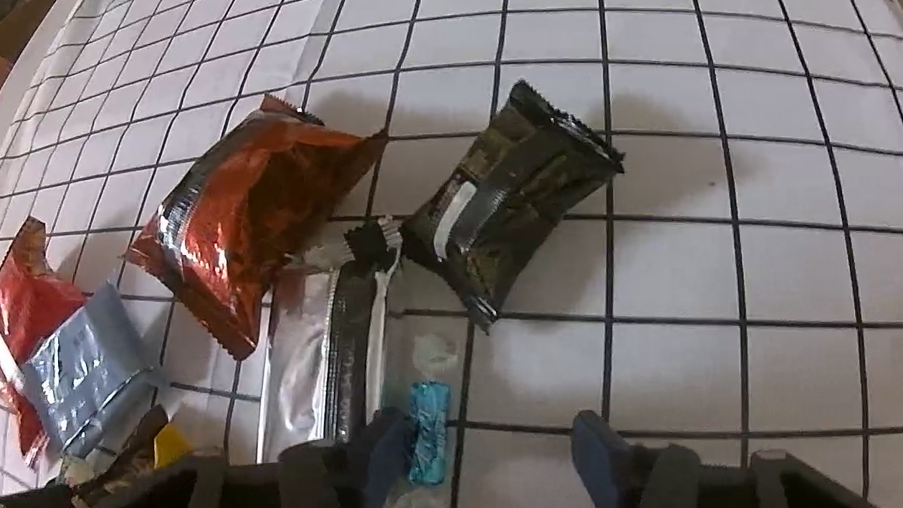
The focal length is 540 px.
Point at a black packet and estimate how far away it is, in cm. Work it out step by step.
Position in the image: (537, 160)
Endpoints: (441, 277), (576, 118)
Apparent size = sqrt((576 - 441)**2 + (277 - 118)**2) = 209 px
Physical size ~ 7.0 cm
Distance = focal length * physical size / apparent size = 540 * 7.0 / 209 = 18.1 cm
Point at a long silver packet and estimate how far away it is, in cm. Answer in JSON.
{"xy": [327, 383], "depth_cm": 16.5}
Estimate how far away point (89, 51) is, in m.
0.322
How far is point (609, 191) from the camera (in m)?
0.192
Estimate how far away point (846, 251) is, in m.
0.166
